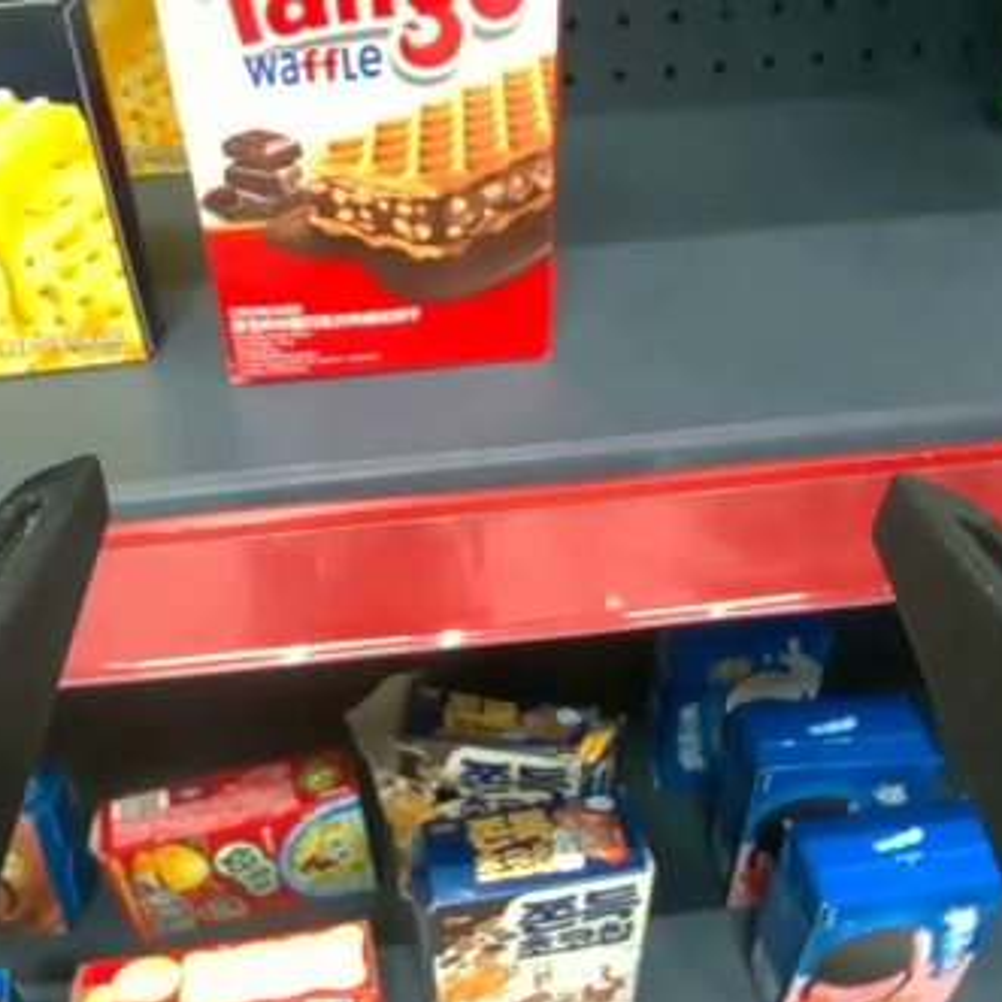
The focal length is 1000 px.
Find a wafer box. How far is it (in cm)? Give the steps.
Position in the image: (385, 183)
Opposite edges: (195, 190), (555, 190)
Size in the image = 555 - 195 = 360 px
Physical size ≈ 9.5 cm
Distance from the camera = focal length × physical size / size in the image = 1000 × 9.5 / 360 = 26.4 cm
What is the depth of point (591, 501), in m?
0.26
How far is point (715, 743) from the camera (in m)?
0.61
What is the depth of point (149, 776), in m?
0.59
